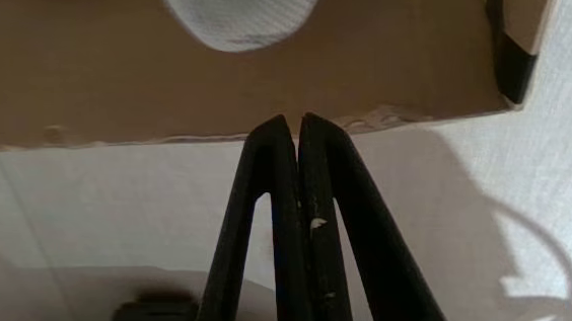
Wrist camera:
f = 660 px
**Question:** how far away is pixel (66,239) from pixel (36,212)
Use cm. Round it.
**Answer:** about 4 cm

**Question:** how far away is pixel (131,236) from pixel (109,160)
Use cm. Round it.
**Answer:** about 8 cm

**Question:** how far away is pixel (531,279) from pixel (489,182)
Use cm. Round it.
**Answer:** about 12 cm

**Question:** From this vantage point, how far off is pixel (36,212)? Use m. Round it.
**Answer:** about 0.43 m

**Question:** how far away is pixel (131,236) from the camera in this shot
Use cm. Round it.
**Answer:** about 45 cm

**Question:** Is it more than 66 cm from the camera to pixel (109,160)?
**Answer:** no

